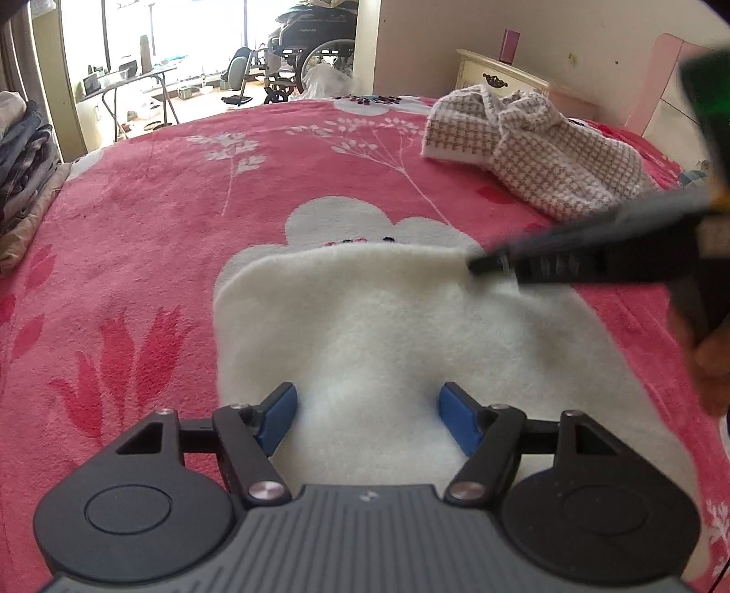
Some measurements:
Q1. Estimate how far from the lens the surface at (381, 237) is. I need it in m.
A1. 0.312 m.

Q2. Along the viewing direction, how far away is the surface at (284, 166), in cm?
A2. 38.2 cm.

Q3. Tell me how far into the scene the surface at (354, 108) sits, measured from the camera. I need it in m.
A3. 0.537 m.

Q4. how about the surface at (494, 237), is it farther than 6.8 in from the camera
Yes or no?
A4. Yes.

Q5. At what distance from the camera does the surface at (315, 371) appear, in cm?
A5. 15.5 cm.

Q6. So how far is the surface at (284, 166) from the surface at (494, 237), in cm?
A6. 26.0 cm.

